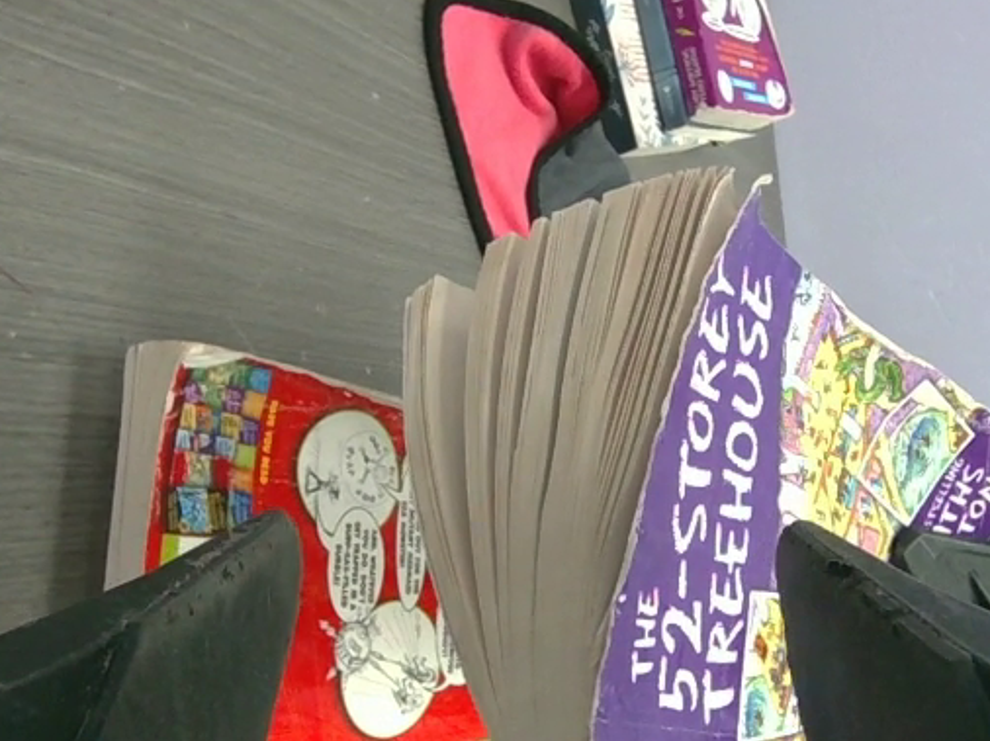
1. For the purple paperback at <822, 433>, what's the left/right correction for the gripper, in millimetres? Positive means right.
+80
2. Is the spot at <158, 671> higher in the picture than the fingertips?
no
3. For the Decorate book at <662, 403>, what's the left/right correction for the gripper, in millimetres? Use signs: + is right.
+27
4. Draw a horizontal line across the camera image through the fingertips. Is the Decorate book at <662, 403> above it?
yes
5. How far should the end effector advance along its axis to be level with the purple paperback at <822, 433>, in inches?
2.8
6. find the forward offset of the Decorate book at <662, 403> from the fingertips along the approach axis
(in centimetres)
3.8
